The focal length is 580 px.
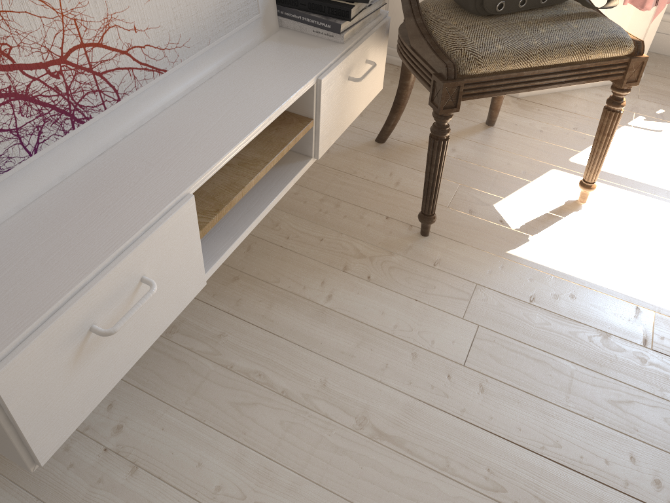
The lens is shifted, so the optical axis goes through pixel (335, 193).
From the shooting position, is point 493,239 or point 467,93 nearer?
point 467,93

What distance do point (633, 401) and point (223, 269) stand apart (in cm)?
87

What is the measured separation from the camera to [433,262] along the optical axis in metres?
1.36

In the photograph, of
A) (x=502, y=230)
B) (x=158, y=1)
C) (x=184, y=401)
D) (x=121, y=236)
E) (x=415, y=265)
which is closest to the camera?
(x=121, y=236)

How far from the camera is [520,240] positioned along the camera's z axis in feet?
4.69

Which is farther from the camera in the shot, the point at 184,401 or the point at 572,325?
the point at 572,325

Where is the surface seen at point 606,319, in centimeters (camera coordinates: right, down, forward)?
(59, 27, 125)

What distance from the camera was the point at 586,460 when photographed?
100 cm

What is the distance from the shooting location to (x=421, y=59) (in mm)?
1257

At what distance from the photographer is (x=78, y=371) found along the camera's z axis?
0.72 m

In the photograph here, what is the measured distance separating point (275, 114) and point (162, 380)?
1.77 feet

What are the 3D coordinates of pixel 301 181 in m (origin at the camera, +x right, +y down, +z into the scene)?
(-0.09, -0.03, 1.57)

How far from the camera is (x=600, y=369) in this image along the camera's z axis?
1149 mm

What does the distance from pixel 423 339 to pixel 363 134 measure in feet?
2.47

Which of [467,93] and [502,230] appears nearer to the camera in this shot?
[467,93]

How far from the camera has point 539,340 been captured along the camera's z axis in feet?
3.93

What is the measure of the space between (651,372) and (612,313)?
0.49 ft

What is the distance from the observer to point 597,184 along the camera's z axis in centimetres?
162

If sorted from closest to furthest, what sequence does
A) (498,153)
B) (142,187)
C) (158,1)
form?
(142,187), (158,1), (498,153)

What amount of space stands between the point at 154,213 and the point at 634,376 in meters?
0.97

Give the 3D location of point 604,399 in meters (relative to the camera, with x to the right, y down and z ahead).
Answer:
(0.51, 0.39, 1.10)

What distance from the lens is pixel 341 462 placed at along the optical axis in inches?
38.6

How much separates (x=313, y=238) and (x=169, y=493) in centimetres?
64
